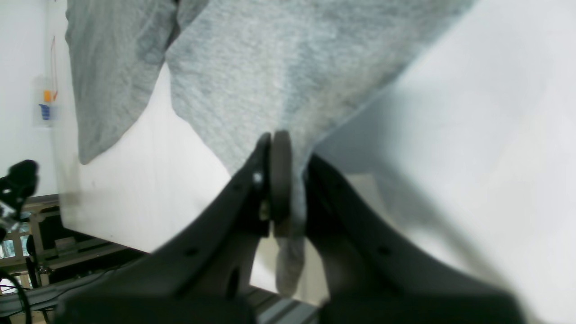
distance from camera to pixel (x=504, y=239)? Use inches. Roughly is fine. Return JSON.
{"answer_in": 3}
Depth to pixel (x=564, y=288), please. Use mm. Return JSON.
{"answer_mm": 60}
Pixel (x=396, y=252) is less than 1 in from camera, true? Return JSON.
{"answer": false}
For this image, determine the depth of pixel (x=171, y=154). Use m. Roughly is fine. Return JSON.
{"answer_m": 0.20}
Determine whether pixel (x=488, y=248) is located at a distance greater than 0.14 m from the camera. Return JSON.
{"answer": false}
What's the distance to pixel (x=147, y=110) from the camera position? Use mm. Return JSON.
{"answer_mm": 227}
